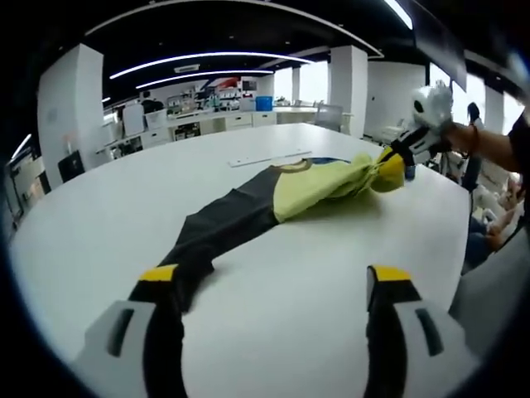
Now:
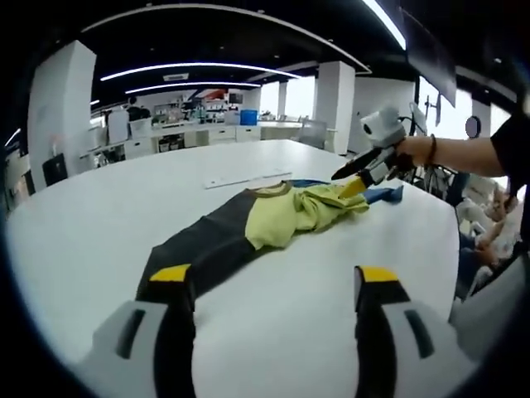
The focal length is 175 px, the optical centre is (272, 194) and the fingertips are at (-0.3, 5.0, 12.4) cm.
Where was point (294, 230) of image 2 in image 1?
[318, 199]
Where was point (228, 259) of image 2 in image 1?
[254, 228]
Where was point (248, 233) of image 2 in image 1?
[276, 203]
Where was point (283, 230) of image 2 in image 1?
[308, 199]
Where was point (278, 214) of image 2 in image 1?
[302, 186]
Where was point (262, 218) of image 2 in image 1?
[288, 190]
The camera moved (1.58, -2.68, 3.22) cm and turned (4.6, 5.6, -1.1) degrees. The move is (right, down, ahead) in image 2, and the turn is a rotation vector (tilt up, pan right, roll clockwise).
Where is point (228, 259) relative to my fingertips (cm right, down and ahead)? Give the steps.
In image 1: (254, 228)
Lens distortion: too large to triangulate
Estimated depth ≈ 23.1 cm
Right of the camera ≈ -6.2 cm
Down from the camera ≈ 9.1 cm
From the fingertips = (right, down, depth) - fingertips = (-6.2, 9.1, 23.1) - (-0.3, 5.0, 12.4) = (-5.9, 4.1, 10.7) cm
Is that point where the fingertips would close? no
